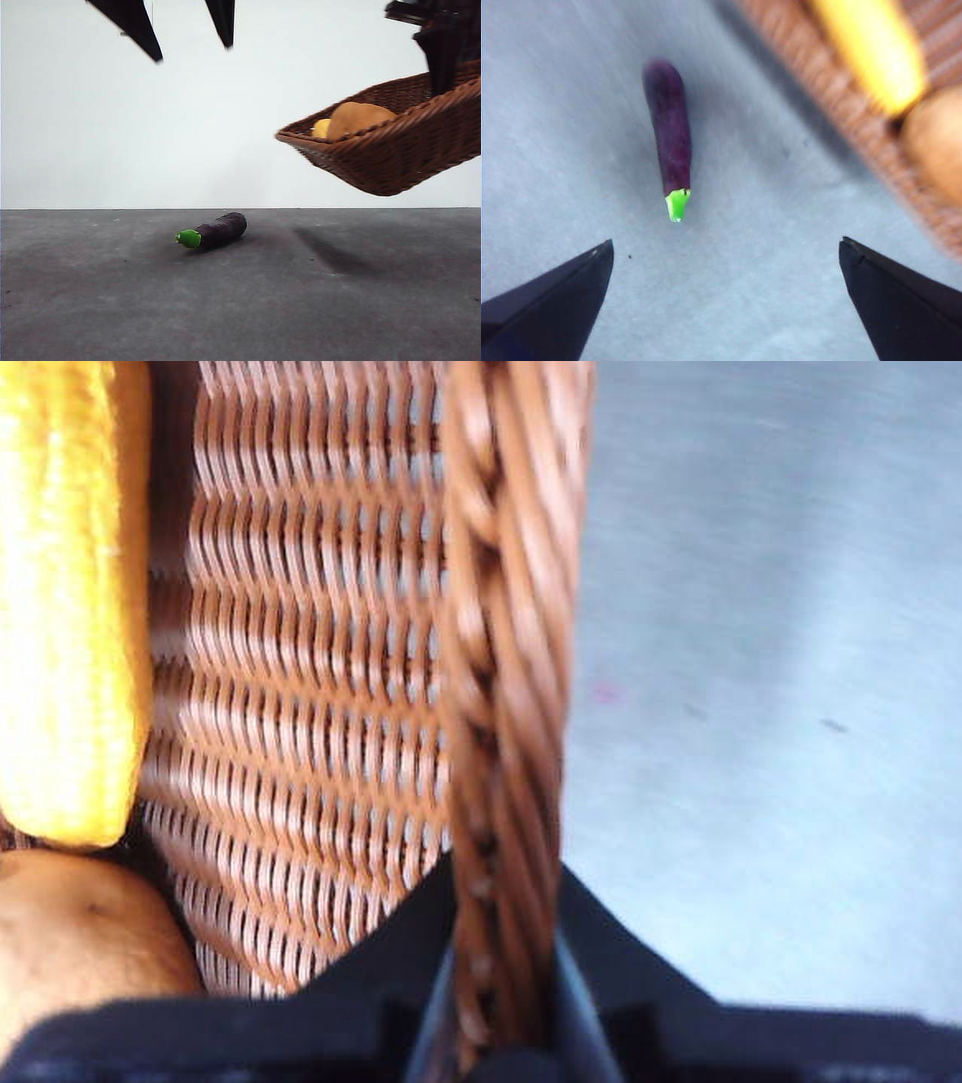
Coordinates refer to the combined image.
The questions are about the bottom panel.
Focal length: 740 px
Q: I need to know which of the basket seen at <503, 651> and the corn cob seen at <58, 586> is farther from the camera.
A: The corn cob is the more distant one.
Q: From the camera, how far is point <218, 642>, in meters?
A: 0.195 m or so.
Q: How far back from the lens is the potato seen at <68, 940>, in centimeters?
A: 19.4 cm from the camera.
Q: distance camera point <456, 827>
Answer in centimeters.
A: Estimated at 9.7 cm.
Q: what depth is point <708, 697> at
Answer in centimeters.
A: The depth is 30.1 cm.
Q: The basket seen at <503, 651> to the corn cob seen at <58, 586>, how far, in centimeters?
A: Straight line: 14.5 cm.
